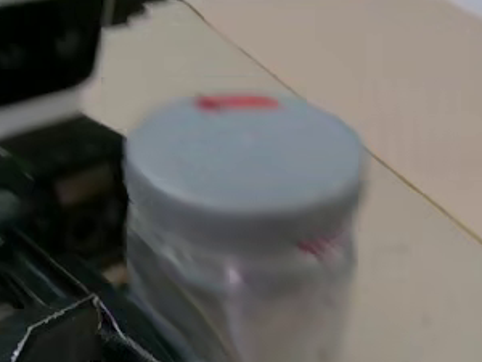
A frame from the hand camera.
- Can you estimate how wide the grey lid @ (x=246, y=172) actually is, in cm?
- approximately 4.6 centimetres
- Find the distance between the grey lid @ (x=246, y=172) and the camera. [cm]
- approximately 12.2 centimetres
